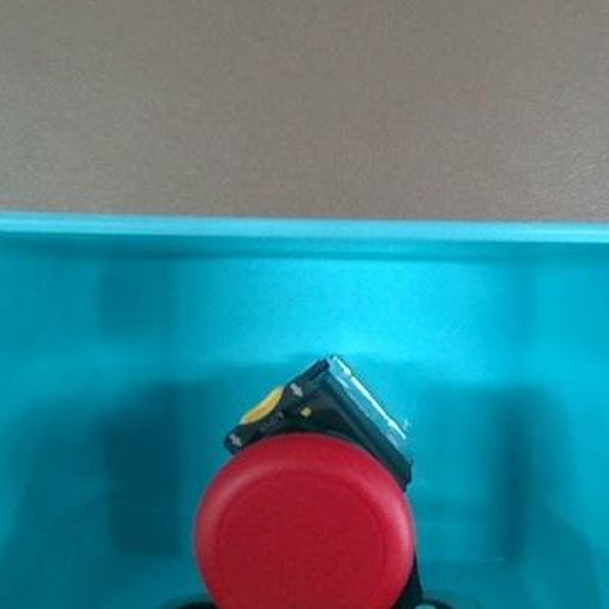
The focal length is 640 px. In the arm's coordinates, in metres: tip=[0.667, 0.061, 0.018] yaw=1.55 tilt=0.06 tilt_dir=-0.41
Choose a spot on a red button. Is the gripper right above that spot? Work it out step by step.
Red button: at (303, 520)
Spot straight below the gripper: (336, 522)
Error right in the image ≈ 0.001 m
Error up in the image ≈ 0.036 m
Image right, in the arm's axes = (cos(yaw), sin(yaw)) = (cos(1.55), sin(1.55)) = (0.021, 1.000)
Image up, in the arm's axes = (-sin(yaw), cos(yaw)) = (-1.000, 0.021)
Move = error right × image right + error up × image up = 0.001 × (0.021, 1.000) + 0.036 × (-1.000, 0.021) = (-0.036, 0.002) m
Target = tip + move = (0.667, 0.061) + (-0.036, 0.002) = (0.631, 0.063) m
Length of the move = √((-0.036)² + 0.002²) = 0.036 m
Lined up (within 0.02 m)? 0.036 ≥ 0.02, so no
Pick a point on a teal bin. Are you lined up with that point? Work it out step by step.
Teal bin: at (73, 361)
Spot straight below the gripper: (336, 522)
Error right in the image ≈ -0.069 m
Error up in the image ≈ 0.053 m
Image right, in the arm's axes = (cos(yaw), sin(yaw)) = (cos(1.55), sin(1.55)) = (0.021, 1.000)
Image up, in the arm's axes = (-sin(yaw), cos(yaw)) = (-1.000, 0.021)
Move = error right × image right + error up × image up = -0.069 × (0.021, 1.000) + 0.053 × (-1.000, 0.021) = (-0.054, -0.068) m
Target = tip + move = (0.667, 0.061) + (-0.054, -0.068) = (0.613, -0.007) m
Length of the move = √((-0.054)² + (-0.068)²) = 0.087 m
Lined up (within 0.02 m)? 0.087 ≥ 0.02, so no
